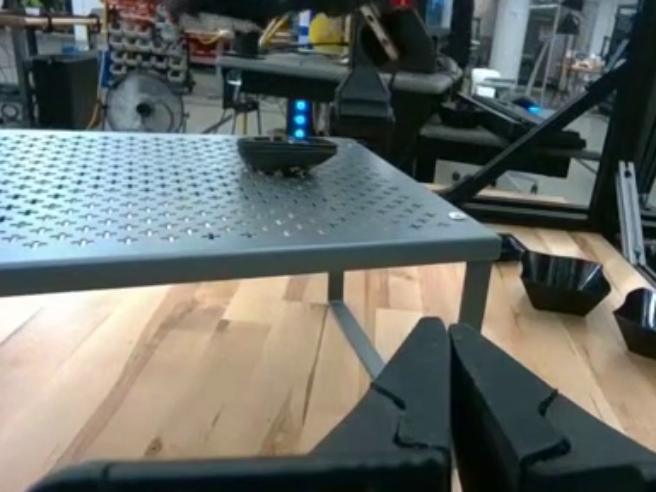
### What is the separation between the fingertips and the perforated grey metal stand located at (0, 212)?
8.8 in.

